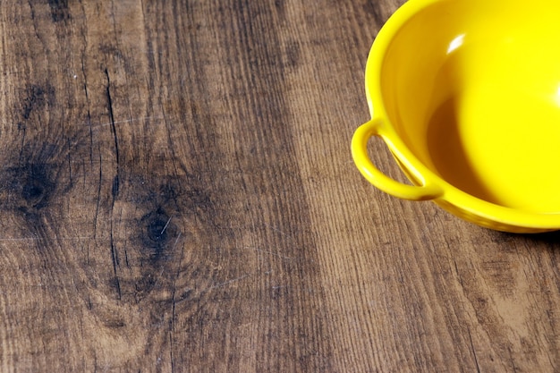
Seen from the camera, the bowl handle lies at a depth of 585 mm.
